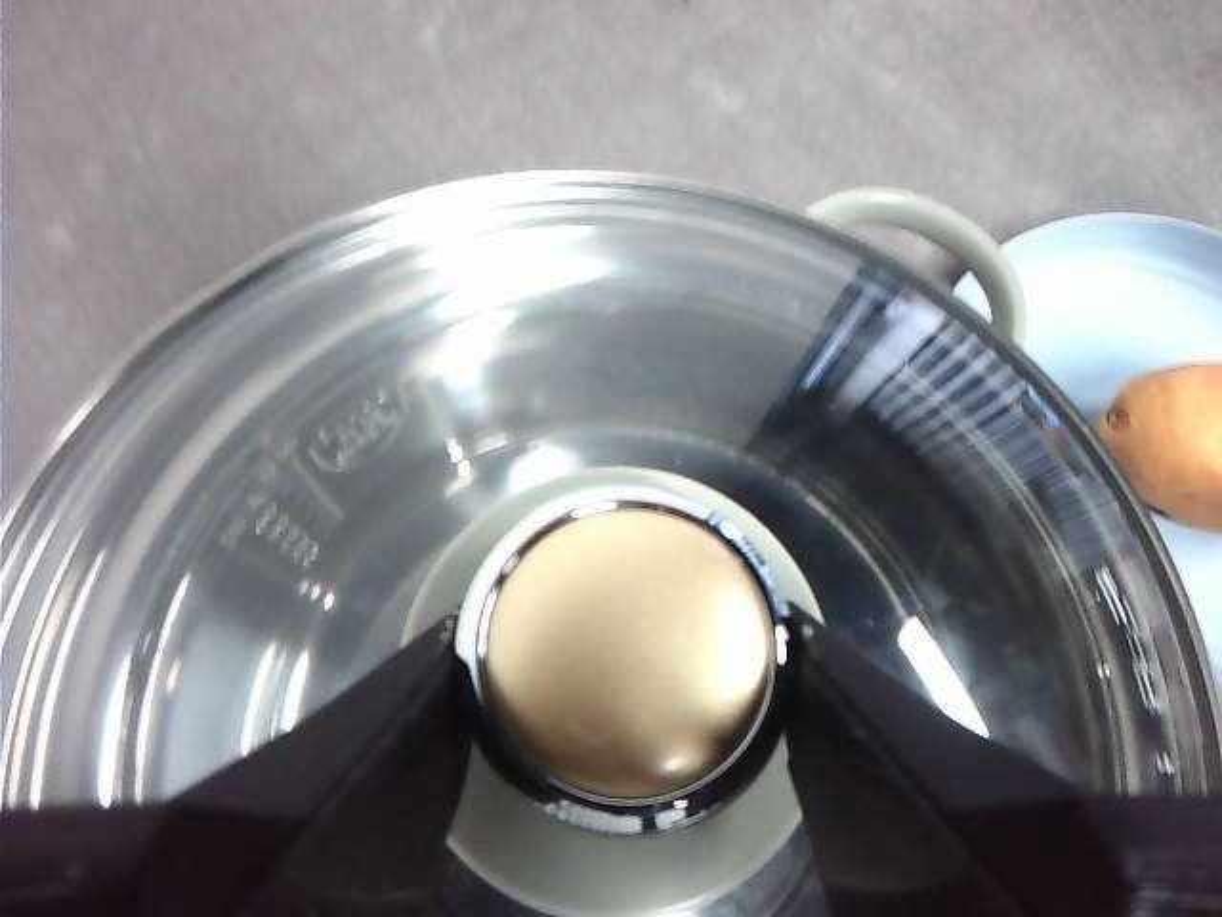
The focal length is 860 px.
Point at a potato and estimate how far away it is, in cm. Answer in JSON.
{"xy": [1159, 425], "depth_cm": 30.0}
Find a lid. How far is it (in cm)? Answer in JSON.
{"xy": [298, 476], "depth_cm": 18.5}
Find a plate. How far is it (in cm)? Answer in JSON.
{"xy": [1121, 287], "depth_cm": 36.4}
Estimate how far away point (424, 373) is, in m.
0.191
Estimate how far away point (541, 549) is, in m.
0.108
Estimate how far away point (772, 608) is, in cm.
11.3
